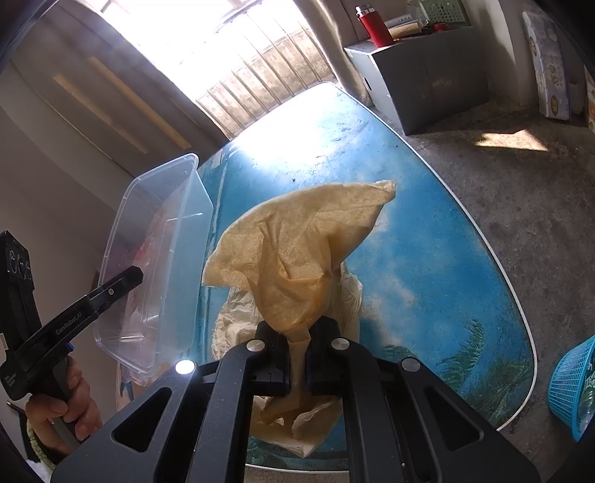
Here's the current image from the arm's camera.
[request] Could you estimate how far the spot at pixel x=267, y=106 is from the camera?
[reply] 75.5 in
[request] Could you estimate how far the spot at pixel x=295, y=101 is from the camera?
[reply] 16.0 in
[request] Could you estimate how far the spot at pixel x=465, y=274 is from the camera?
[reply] 4.3 in
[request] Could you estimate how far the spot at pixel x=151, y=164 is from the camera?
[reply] 43.2 in
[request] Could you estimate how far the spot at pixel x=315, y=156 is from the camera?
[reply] 10.1 in
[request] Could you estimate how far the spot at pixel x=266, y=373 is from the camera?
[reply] 2.7 in
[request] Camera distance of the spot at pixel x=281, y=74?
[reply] 64.5 in
